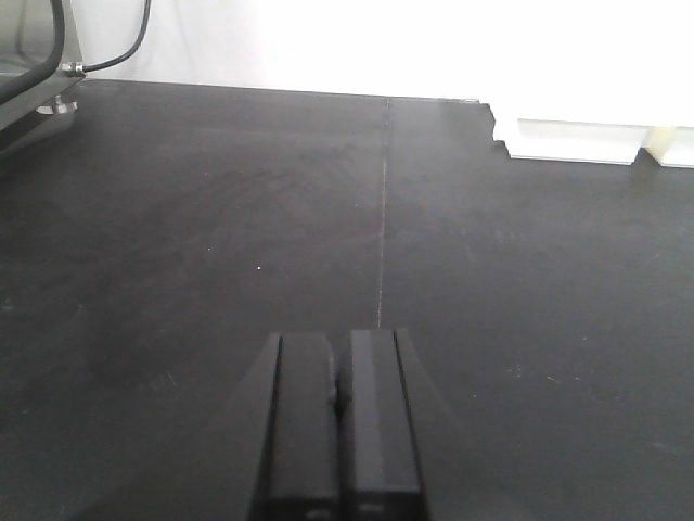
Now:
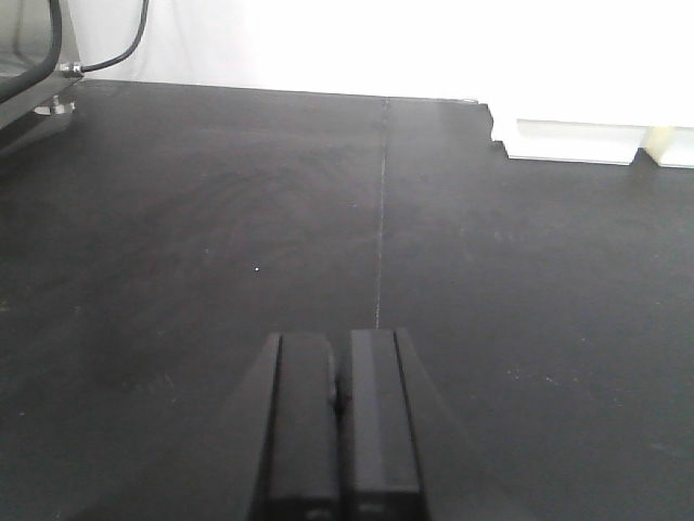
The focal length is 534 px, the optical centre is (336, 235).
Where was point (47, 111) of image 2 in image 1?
[49, 110]
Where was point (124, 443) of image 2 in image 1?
[127, 441]
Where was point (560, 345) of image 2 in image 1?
[561, 344]
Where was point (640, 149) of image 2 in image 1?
[641, 149]
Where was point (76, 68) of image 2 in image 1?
[78, 68]
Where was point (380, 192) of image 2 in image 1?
[381, 192]
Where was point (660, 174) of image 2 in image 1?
[662, 173]
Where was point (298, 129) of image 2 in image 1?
[300, 129]
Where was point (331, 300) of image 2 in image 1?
[333, 299]
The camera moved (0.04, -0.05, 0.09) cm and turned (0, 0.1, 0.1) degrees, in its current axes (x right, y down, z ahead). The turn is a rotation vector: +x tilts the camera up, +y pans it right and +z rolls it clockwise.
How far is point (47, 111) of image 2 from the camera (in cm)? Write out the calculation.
In image 1: (49, 110)
Lens distortion: small
Corrected for the turn = (49, 110) rotated by (0, -0.1, -0.1) degrees = (48, 110)
Disparity in x = 48 − 47 = 1 px, too small to triangulate
Depth ≈ 67.5 cm
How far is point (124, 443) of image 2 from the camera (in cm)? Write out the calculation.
In image 1: (127, 441)
Lens distortion: small
Corrected for the turn = (127, 441) rotated by (0, -0.1, -0.1) degrees = (126, 442)
Disparity in x = 126 − 124 = 2 px, too small to triangulate
Depth ≈ 27.3 cm
